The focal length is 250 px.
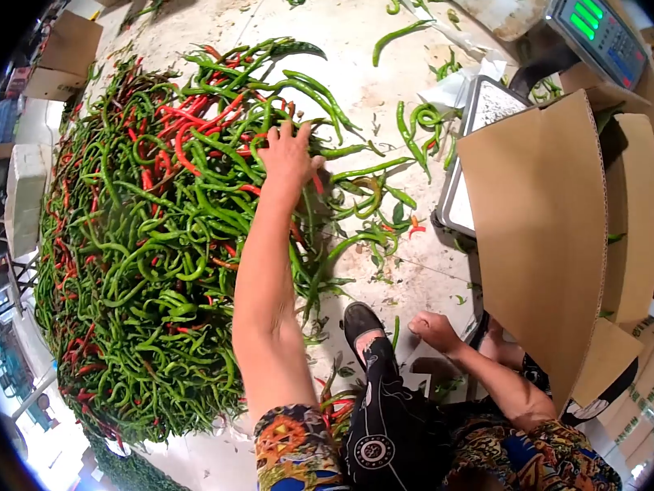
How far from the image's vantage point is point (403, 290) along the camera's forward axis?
0.55m

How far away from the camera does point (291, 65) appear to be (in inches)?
17.78

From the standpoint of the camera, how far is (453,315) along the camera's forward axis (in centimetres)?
54.9

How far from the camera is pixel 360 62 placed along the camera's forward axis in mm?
438

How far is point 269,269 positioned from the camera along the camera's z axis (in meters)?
0.29

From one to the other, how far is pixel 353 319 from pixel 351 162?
0.34 meters

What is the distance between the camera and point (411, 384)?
23.74 inches

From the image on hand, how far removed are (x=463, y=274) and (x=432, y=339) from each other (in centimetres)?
20.0

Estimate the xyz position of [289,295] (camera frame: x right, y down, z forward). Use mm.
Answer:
(-46, 61, 306)

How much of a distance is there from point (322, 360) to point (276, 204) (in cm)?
45.7

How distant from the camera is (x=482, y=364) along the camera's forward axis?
33.7 cm

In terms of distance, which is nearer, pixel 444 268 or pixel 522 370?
pixel 522 370

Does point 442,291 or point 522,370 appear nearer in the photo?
point 522,370

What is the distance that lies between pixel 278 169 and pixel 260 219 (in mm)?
85

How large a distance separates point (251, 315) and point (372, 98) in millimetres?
470

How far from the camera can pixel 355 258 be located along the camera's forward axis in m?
0.54

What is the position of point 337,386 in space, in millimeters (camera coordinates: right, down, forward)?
(24, 390, 618)

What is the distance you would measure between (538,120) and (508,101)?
0.28 m

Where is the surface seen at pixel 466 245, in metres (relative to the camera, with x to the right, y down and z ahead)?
(0.315, -0.001, 0.507)

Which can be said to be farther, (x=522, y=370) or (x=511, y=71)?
(x=511, y=71)

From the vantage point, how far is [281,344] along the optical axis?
259 mm
